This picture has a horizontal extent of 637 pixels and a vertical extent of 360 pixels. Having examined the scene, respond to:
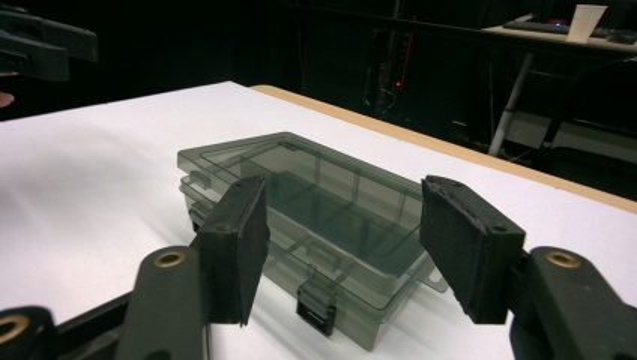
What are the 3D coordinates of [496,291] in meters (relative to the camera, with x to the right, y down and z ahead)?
(0.040, 0.025, 0.072)

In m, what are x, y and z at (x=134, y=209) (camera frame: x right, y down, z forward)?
(-0.169, 0.028, 0.299)

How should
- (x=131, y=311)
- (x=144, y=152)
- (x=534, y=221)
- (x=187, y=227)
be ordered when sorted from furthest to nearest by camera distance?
(x=144, y=152) → (x=534, y=221) → (x=187, y=227) → (x=131, y=311)

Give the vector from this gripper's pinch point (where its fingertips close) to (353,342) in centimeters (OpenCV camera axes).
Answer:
(1.3, 9.4, 8.8)

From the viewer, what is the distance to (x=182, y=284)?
0.058 meters

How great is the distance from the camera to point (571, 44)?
937mm

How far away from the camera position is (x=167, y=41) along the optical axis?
3.331 feet

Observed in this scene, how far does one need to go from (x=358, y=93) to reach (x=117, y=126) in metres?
1.335

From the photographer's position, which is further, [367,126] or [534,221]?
[367,126]

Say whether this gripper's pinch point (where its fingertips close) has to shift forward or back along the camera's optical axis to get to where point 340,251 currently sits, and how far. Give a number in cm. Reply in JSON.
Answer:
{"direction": "forward", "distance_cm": 6.4}

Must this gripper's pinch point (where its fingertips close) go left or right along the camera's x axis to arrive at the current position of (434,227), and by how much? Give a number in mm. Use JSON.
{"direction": "right", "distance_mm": 24}

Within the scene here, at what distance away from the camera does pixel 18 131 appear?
0.419 meters

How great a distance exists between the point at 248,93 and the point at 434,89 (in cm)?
156.1

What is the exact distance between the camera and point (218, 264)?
0.070 metres

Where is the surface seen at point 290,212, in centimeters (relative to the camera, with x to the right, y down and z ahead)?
(-2.4, 3.0, 29.4)

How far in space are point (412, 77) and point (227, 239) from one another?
207.5 centimetres

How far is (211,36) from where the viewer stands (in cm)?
120.1

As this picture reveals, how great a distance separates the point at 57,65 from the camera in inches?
9.36

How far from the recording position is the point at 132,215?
0.292m

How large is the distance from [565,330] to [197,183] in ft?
0.811

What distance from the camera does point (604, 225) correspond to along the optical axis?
31.9cm

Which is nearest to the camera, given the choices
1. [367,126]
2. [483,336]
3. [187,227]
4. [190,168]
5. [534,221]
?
[483,336]

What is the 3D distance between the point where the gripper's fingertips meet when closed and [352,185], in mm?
213

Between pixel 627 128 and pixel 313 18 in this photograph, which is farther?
pixel 313 18

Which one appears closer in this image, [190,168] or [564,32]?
[190,168]

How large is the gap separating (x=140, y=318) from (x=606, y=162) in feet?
4.109

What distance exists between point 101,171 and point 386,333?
13.00 inches
